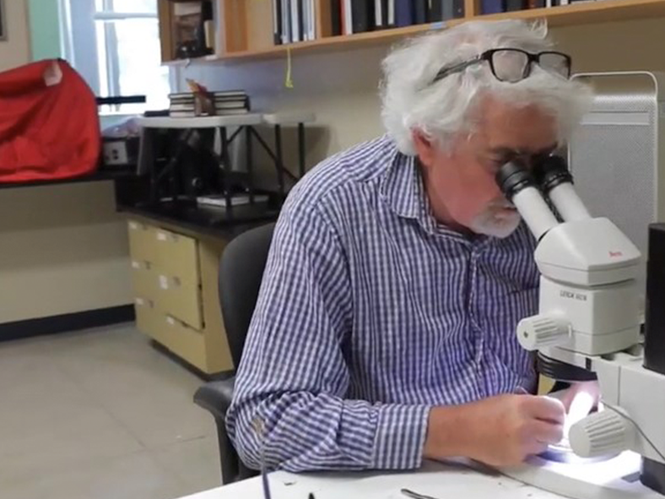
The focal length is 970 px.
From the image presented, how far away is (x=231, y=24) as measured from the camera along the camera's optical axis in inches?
144

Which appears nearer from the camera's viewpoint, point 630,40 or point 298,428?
point 298,428

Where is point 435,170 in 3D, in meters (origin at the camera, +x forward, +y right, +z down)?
(1.33, 0.14, -0.11)

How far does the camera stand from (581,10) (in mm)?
2080

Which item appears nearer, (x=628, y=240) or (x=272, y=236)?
(x=628, y=240)

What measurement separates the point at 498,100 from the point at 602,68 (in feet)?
4.22

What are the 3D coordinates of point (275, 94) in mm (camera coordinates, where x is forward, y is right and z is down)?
(3891, -225, -614)

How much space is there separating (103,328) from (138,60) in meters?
1.34

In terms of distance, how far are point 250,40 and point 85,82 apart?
1071mm

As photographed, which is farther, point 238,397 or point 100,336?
point 100,336

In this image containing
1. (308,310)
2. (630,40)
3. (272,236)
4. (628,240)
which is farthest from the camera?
(630,40)

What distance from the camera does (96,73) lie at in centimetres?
476

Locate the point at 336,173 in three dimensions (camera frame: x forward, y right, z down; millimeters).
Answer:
(1360, 6, -106)

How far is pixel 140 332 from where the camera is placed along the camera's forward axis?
446 cm

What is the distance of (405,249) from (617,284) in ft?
1.29

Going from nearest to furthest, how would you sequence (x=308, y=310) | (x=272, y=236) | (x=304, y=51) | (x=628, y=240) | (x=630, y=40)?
1. (x=628, y=240)
2. (x=308, y=310)
3. (x=272, y=236)
4. (x=630, y=40)
5. (x=304, y=51)

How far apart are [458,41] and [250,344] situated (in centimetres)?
48

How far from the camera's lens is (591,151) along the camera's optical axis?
6.04 ft

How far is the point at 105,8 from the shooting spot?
472cm

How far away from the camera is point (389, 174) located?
136 cm

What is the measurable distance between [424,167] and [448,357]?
0.27 meters

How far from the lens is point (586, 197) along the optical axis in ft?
6.19

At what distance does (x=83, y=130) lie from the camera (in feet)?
13.9
